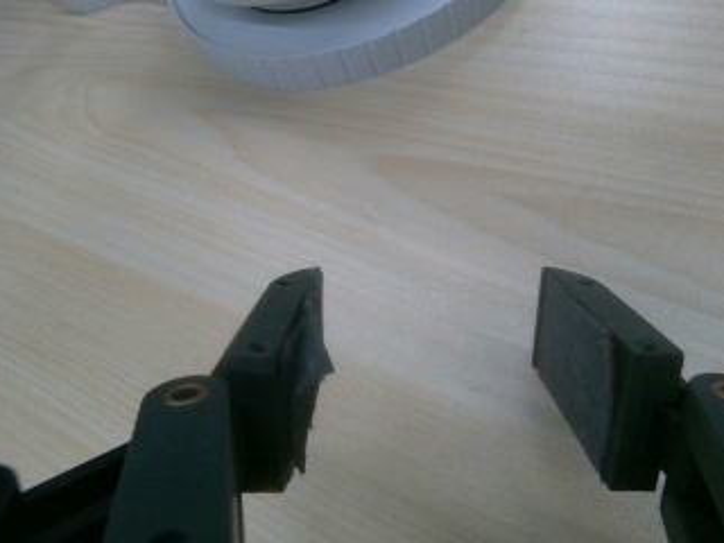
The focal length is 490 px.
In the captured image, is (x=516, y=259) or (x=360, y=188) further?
(x=360, y=188)

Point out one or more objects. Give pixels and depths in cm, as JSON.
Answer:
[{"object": "table", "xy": [587, 125], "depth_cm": 14.9}]

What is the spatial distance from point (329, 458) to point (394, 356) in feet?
0.107

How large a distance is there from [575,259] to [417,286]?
0.148ft

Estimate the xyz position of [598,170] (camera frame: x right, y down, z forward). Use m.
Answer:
(0.070, -0.030, 0.142)

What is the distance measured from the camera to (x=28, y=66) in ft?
0.842

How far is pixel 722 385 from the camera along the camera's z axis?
6.6 cm

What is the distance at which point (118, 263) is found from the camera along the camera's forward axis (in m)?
0.184

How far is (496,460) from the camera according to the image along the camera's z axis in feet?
0.394

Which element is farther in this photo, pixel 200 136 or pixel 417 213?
pixel 200 136

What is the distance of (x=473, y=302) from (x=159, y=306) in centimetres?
10.5

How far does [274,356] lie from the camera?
2.84 inches

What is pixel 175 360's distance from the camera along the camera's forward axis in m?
0.160

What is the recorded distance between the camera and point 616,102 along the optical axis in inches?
5.89

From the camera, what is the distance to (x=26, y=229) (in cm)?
20.6

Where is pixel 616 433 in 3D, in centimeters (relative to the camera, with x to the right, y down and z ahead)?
(3.8, 2.4, 7.1)

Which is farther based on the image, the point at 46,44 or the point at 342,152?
the point at 46,44

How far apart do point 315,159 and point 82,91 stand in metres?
0.135
